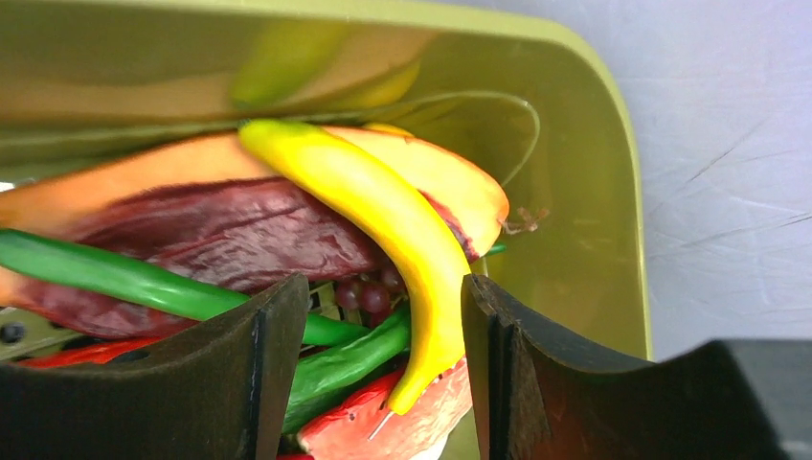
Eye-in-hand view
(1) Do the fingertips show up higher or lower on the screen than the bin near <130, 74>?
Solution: In the photo, the fingertips appear lower than the bin near <130, 74>.
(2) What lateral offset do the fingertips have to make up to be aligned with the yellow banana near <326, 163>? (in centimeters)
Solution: Measured sideways from the fingers, the position of the yellow banana near <326, 163> is 2.5 cm to the left.
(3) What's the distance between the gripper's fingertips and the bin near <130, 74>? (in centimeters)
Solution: The distance from the fingertips to the bin is 9.8 cm.
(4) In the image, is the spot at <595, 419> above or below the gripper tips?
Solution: The spot at <595, 419> appears below the gripper tips in the image.
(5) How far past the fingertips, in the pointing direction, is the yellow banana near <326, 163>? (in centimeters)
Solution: Along the gripper's pointing direction, the yellow banana near <326, 163> lies ahead of the fingertips by 5.4 cm.
